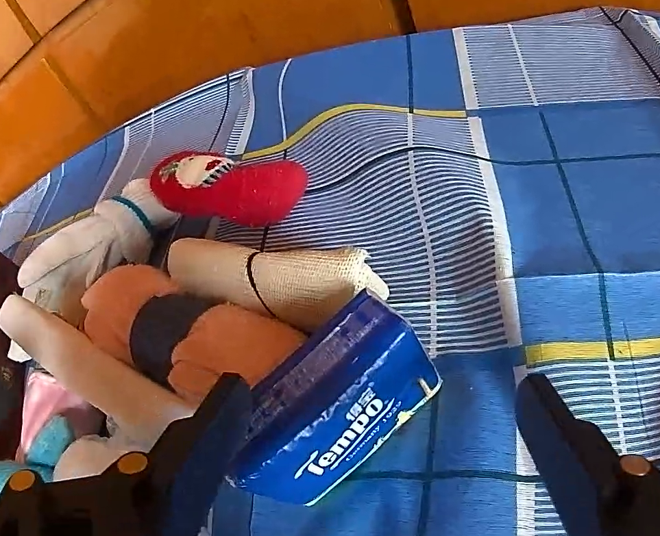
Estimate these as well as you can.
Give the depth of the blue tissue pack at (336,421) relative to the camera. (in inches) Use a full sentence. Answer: Seen from the camera, the blue tissue pack at (336,421) lies at a depth of 4.7 inches.
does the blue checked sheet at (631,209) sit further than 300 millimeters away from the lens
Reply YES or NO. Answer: NO
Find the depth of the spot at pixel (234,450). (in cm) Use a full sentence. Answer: From where the picture was taken, the spot at pixel (234,450) is about 9.9 centimeters away.
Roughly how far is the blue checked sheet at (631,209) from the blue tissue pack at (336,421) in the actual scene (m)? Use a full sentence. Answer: In the real scene, the blue checked sheet at (631,209) and the blue tissue pack at (336,421) are separated by 0.165 meters, point to point.
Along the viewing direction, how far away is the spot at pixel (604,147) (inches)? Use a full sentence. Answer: The distance from the camera to the spot at pixel (604,147) is 7.4 inches.
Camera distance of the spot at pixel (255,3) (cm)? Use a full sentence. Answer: In this image, the depth of the spot at pixel (255,3) is roughly 32.7 centimeters.
